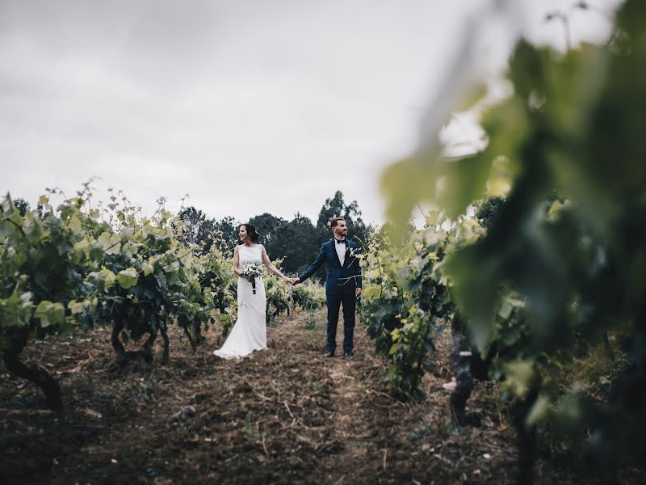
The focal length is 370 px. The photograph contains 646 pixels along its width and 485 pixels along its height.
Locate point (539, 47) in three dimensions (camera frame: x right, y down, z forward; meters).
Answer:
(0.32, -0.29, 0.55)

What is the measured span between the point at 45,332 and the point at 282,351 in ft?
14.1

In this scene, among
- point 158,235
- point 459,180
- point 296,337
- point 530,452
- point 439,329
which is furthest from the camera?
point 296,337

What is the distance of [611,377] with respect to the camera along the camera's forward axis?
3.66 m

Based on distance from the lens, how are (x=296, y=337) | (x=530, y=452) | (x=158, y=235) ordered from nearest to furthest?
(x=530, y=452), (x=158, y=235), (x=296, y=337)

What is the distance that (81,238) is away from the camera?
4345 millimetres

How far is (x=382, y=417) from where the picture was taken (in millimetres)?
3491

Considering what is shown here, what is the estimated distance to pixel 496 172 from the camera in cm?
72

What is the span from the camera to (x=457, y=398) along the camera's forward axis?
299 cm

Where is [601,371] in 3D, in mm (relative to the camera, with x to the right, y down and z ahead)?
(2864, 1325, 3884)

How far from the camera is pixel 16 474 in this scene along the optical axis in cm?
233

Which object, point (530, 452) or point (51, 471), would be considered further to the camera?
point (51, 471)

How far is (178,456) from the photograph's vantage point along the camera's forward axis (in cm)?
281

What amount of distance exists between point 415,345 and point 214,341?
578 cm

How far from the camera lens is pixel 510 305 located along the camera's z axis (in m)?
2.09

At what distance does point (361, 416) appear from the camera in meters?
3.69

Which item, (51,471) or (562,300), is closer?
(562,300)

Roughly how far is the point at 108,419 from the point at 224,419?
1139 millimetres

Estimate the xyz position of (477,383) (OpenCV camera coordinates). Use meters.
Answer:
(1.72, 1.57, 4.18)

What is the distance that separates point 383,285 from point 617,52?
4.39 meters

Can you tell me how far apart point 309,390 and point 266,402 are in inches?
23.7

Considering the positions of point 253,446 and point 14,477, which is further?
point 253,446

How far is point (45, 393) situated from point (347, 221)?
45.4 metres
